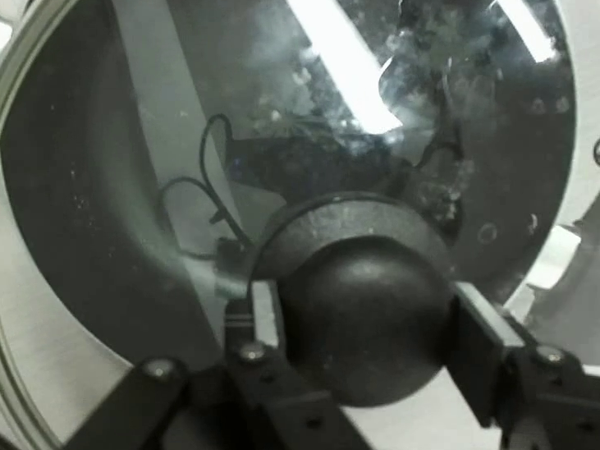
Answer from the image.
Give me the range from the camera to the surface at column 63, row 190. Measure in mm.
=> Close to 204 mm.
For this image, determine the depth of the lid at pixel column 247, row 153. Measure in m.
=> Approximately 0.202 m.
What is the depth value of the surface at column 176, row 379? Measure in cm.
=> Around 11.2 cm.
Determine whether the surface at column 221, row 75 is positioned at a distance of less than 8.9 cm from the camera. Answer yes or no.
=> no
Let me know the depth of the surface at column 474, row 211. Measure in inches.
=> 8.3 in from the camera.
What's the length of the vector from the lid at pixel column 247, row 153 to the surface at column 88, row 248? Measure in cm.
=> About 6.5 cm, straight-line.
